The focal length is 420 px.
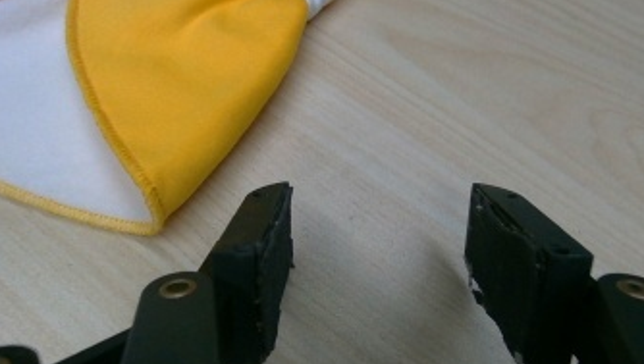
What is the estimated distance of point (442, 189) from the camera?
0.126 m

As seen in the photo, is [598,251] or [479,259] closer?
[479,259]

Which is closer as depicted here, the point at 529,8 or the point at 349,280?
the point at 349,280

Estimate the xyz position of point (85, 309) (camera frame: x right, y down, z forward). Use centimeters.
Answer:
(-5.9, 3.2, 10.7)

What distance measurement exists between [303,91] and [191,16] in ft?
0.161

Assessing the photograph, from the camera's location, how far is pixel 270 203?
0.276 ft

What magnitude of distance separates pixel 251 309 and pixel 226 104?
8.0 centimetres

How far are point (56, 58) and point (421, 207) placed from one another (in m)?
0.130

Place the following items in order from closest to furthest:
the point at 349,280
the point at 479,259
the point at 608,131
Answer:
the point at 479,259 < the point at 349,280 < the point at 608,131

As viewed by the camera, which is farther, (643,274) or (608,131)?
(608,131)

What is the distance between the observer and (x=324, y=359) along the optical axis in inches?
4.04

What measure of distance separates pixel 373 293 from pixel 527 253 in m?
0.051

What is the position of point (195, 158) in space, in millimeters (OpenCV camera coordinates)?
(-37, -7, 124)

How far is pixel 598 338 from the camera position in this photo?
0.196 feet

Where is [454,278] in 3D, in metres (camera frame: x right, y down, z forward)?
(0.036, 0.027, 0.113)

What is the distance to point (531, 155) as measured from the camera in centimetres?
13.3

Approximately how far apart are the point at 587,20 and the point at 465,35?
55 millimetres

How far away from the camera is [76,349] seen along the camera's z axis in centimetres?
10.2

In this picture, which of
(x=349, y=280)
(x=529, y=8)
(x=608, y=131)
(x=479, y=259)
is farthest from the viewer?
(x=529, y=8)

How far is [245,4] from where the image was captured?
0.500ft

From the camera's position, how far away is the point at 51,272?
111mm

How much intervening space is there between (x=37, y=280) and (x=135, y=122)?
51 millimetres

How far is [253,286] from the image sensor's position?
6.8cm
